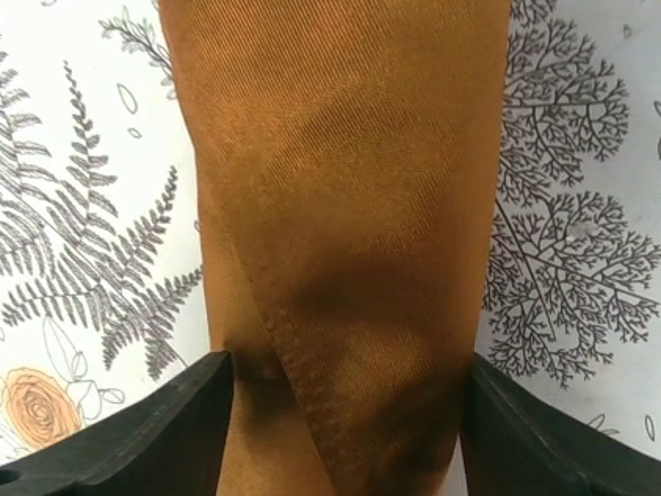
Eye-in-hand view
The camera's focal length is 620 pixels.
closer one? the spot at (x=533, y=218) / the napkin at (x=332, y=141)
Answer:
It looks like the napkin at (x=332, y=141) is nearer.
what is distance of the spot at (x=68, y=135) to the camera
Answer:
Roughly 18.5 cm.
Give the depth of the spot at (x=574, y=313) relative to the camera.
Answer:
About 14.0 cm.
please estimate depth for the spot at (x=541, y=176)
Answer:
13.5 cm, roughly.
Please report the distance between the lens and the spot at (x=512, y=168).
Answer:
Its depth is about 13.7 cm.
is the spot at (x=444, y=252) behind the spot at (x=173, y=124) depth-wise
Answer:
no
